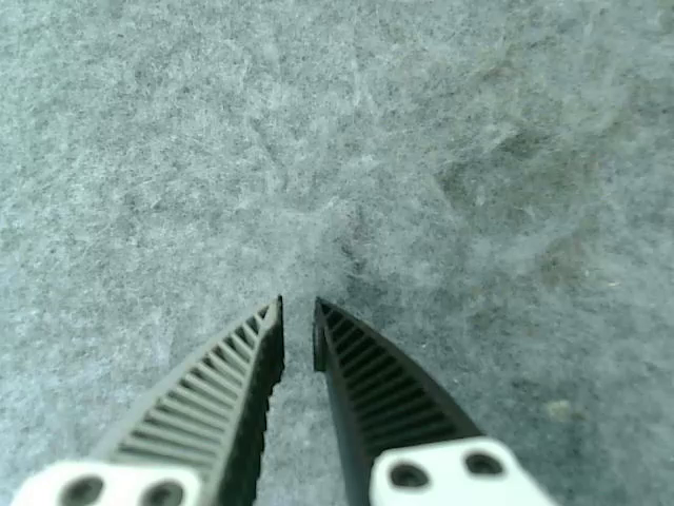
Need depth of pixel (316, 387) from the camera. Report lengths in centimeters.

The estimated depth of pixel (316, 387) from the camera is 13.9 centimeters.

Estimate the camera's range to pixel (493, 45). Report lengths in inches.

The estimated depth of pixel (493, 45) from the camera is 6.0 inches.

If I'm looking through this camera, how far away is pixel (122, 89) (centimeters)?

Pixel (122, 89) lies at roughly 15.2 centimeters from the camera.

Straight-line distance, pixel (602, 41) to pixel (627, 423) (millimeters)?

The segment joining pixel (602, 41) and pixel (627, 423) has a length of 115 millimeters.

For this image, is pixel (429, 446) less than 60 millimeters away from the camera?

no

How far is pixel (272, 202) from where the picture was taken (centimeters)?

The distance from the camera to pixel (272, 202) is 14.6 centimeters.

